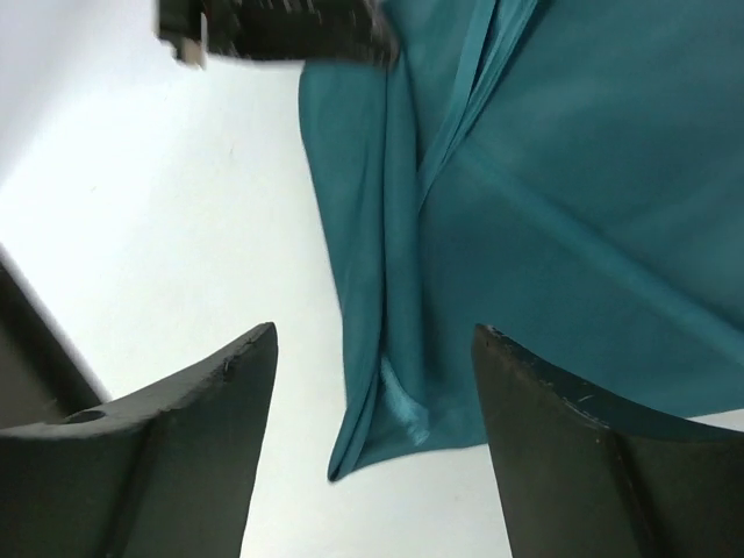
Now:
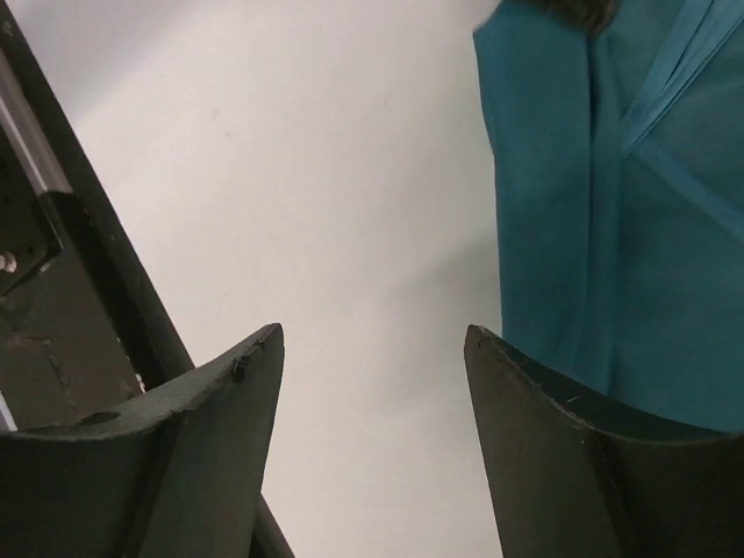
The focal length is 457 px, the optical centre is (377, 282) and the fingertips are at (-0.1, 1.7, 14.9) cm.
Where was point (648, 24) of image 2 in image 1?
[443, 44]
